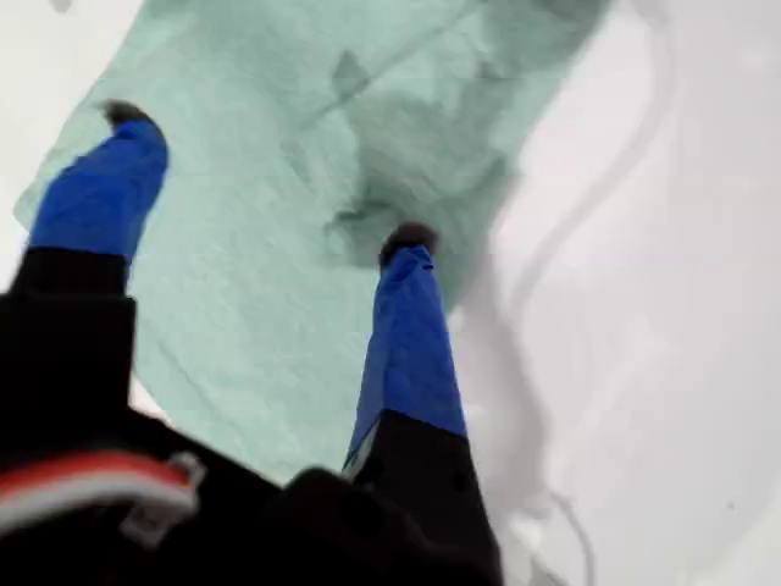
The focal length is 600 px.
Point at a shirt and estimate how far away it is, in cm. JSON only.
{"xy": [269, 355], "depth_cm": 41.9}
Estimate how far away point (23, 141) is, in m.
0.461
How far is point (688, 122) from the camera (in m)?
0.311
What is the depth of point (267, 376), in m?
0.422
